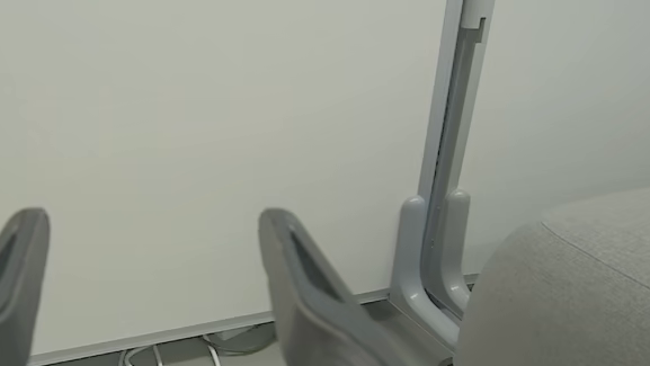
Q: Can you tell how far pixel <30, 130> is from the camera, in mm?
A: 595 millimetres
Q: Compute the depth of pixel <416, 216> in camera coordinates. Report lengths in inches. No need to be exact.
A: 37 inches
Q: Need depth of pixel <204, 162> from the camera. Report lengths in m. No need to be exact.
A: 0.72 metres
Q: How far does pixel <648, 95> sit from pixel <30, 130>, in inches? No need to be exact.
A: 39 inches
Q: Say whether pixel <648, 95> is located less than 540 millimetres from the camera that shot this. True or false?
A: False
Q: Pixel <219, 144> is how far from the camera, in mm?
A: 726 millimetres
